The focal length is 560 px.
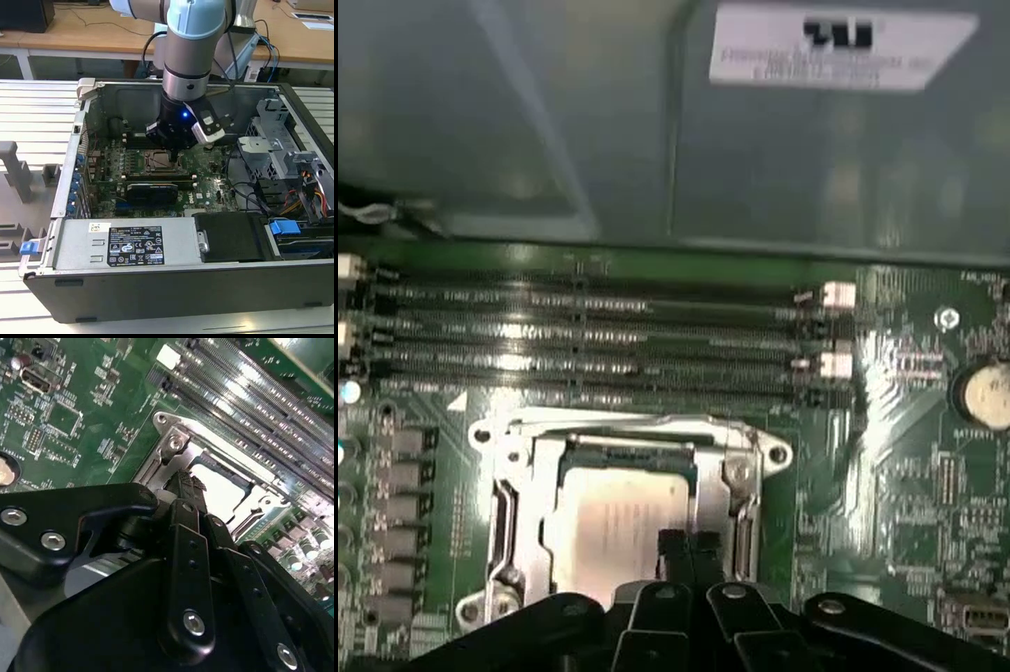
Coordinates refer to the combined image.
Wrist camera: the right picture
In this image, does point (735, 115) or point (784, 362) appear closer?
point (735, 115)

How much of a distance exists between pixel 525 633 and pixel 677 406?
8.9 centimetres

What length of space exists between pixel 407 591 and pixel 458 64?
0.158 metres

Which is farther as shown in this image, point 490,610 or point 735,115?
point 490,610

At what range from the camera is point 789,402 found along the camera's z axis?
17.7 cm

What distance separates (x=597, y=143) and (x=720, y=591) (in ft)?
0.308

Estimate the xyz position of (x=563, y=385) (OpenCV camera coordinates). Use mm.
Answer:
(-35, 16, 175)

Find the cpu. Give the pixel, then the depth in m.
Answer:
(614,526), 0.167 m

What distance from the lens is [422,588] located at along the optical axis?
171 mm

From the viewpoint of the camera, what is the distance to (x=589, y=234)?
17.2 cm

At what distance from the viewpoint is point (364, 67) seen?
8.4cm

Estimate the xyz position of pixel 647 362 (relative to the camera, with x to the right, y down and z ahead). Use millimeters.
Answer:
(-8, 9, 176)

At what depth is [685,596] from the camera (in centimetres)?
11.0

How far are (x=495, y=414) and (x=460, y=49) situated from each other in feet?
0.396

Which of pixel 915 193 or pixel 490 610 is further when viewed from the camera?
pixel 490 610

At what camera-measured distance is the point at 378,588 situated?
6.70 inches

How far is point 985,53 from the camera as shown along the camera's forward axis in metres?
0.071

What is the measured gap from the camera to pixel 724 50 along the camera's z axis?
0.238ft
